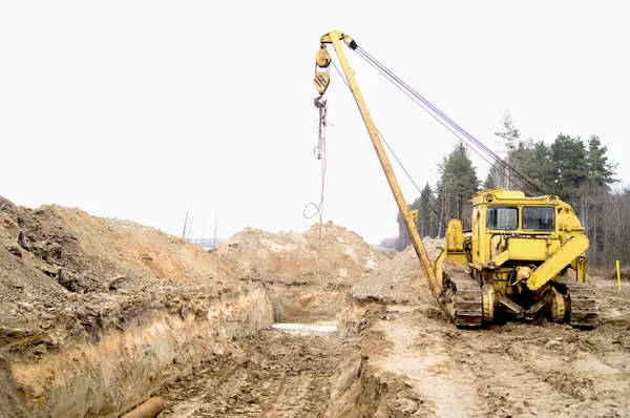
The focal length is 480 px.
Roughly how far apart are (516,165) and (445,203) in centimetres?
971

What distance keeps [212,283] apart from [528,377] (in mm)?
14810

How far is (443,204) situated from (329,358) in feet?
128

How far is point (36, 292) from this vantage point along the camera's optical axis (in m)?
8.87

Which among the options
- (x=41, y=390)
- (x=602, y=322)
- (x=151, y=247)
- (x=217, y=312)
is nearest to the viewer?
(x=41, y=390)

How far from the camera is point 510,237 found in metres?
10.7

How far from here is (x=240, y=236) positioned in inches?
1559

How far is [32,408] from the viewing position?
6395mm

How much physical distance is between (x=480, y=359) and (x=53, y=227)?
12506mm

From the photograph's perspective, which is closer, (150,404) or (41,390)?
(41,390)

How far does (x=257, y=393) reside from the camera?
425 inches

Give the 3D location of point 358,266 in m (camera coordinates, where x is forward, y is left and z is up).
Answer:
(39.62, -3.56, -4.68)

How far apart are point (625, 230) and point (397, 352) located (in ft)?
118

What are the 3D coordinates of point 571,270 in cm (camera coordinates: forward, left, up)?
(1199, -635, -152)

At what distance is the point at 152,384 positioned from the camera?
32.7ft

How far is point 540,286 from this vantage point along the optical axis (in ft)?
33.7

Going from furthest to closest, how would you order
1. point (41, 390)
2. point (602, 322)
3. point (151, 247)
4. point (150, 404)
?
1. point (151, 247)
2. point (602, 322)
3. point (150, 404)
4. point (41, 390)

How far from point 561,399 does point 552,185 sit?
3901cm

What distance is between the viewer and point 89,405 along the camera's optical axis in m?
7.60

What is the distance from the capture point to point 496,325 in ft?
35.8

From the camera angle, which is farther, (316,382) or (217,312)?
(217,312)

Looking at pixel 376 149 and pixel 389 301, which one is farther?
pixel 389 301

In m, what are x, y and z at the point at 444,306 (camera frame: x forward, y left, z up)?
(12.08, -3.23, -2.42)
